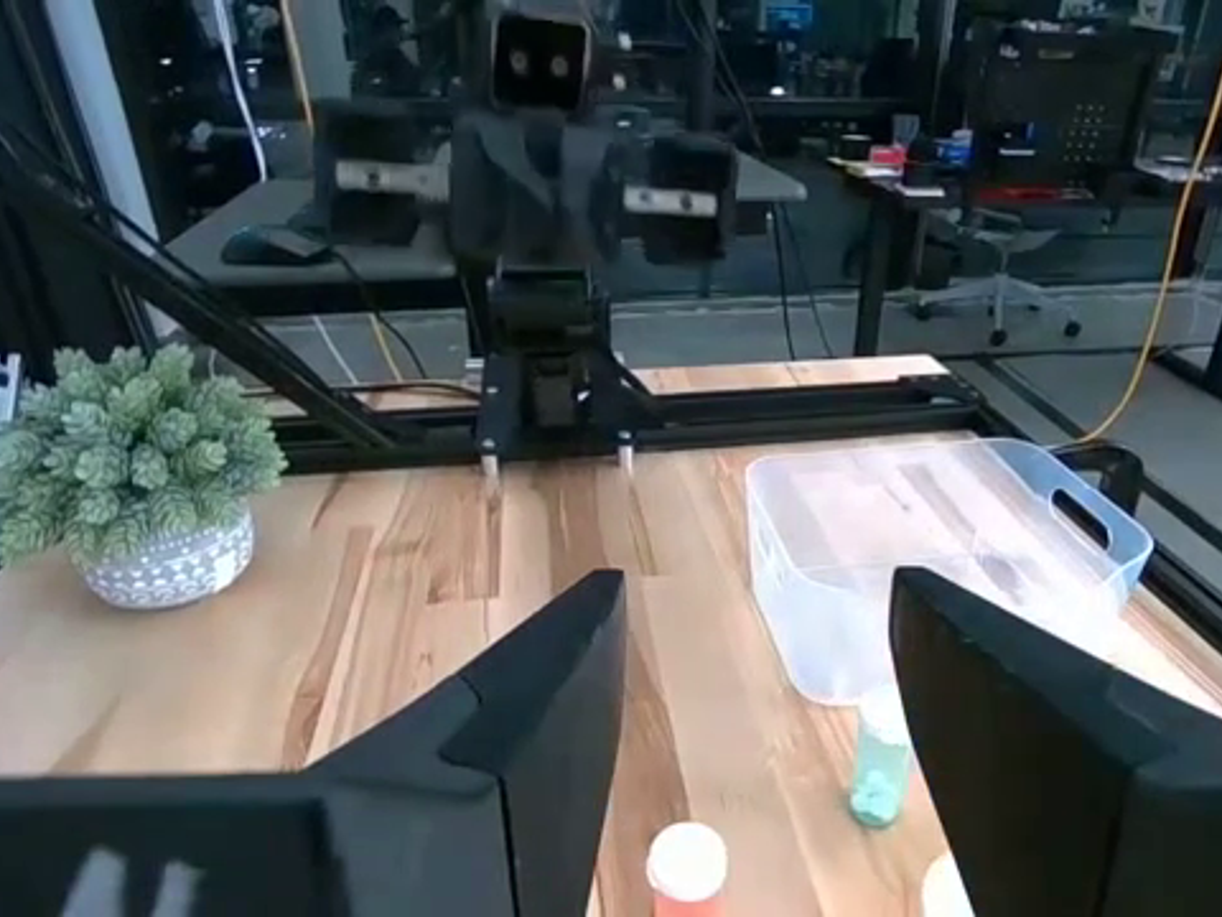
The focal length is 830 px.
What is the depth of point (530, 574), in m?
0.52
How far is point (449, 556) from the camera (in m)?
0.53
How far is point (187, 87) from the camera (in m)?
3.08
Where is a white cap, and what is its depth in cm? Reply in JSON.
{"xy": [688, 844], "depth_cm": 26.7}
